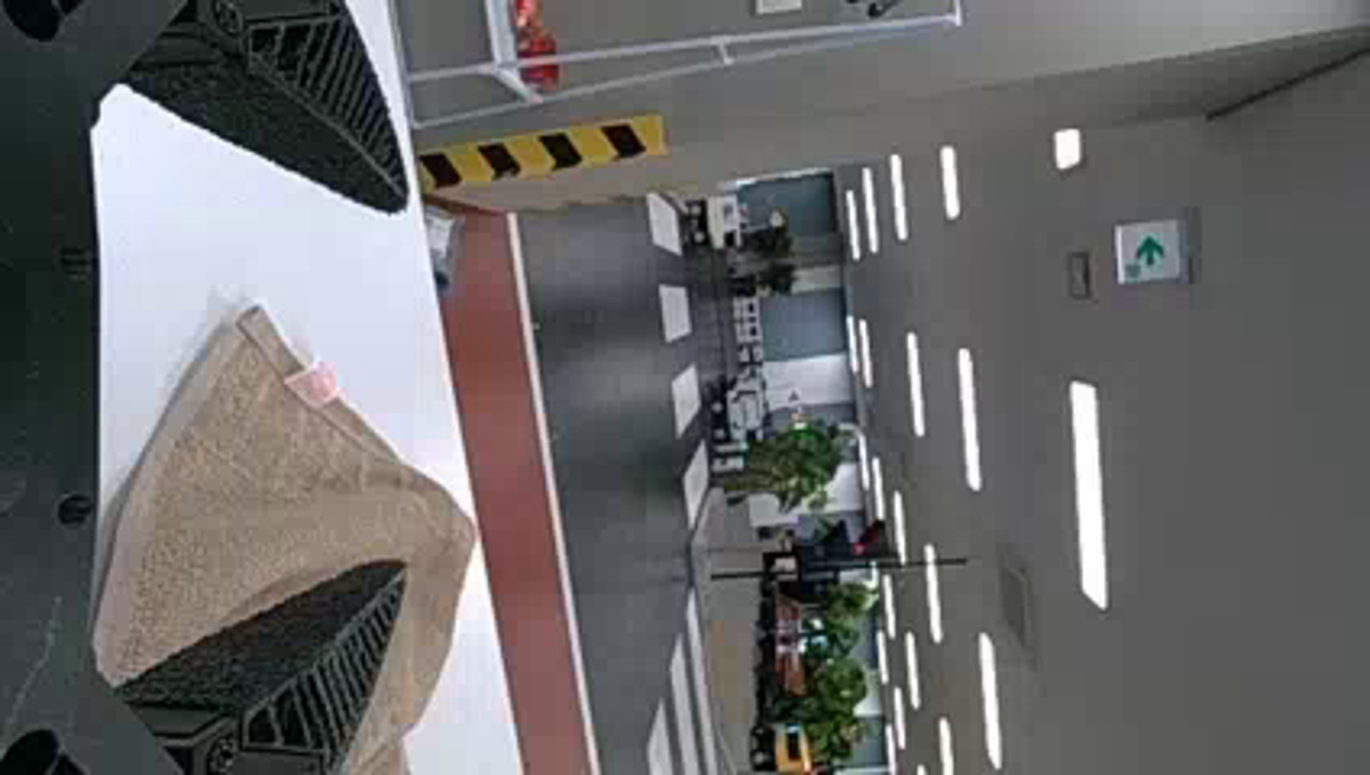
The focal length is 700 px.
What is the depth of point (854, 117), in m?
2.012
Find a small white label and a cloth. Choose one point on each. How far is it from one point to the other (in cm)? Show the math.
Small white label: at (1155, 259), depth ≈ 270.5 cm
Cloth: at (273, 498), depth ≈ 34.4 cm
Gap in the image plane ≈ 210.6 cm
Depth gap = 270.5 − 34.4 = 236.1 cm
Distance = √(gap in the image plane² + depth gap²) = √(210.6² + 236.1²) = 316.4 cm
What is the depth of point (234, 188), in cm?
34.7
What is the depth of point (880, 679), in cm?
990.6
